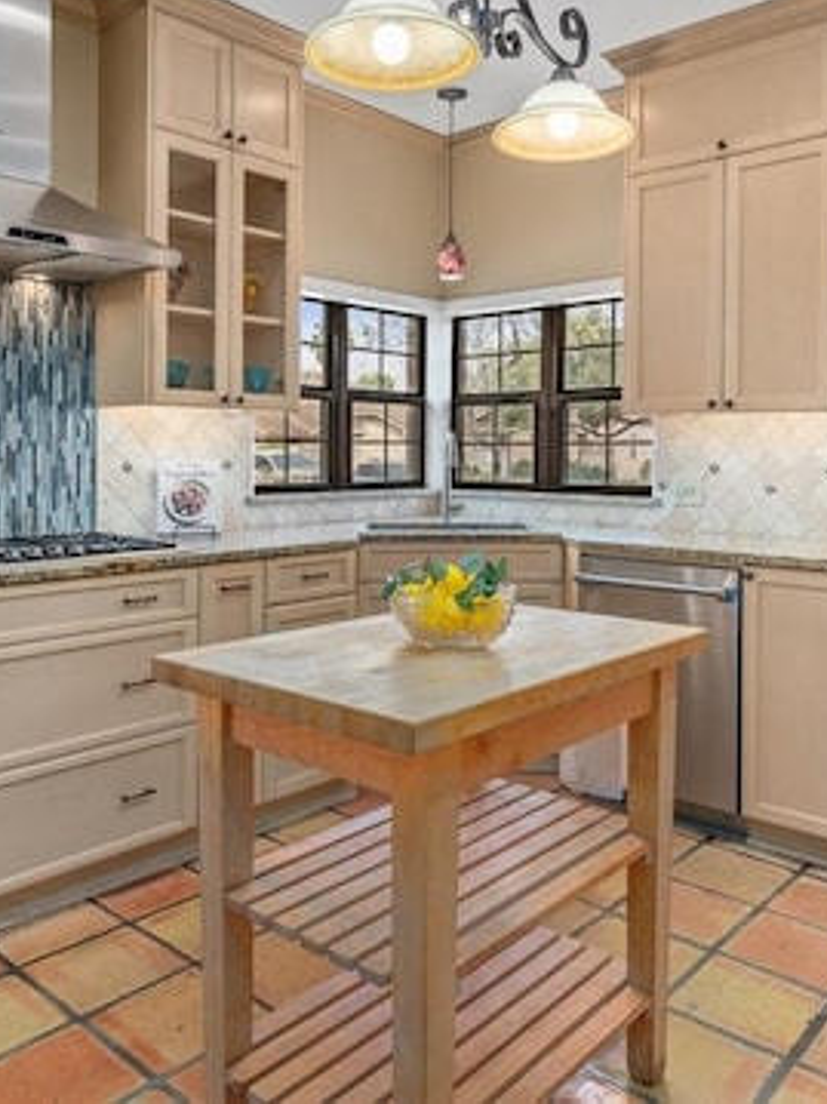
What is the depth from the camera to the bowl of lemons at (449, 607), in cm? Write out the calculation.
Edge pixels: (385, 599), (516, 599)
Physical size parallel to the image plane ≈ 25.6 cm
Apparent size = 516 - 385 = 131 px
Focal length ≈ 990 px
Depth = focal length × physical size / apparent size = 990 × 25.6 / 131 = 193.5 cm
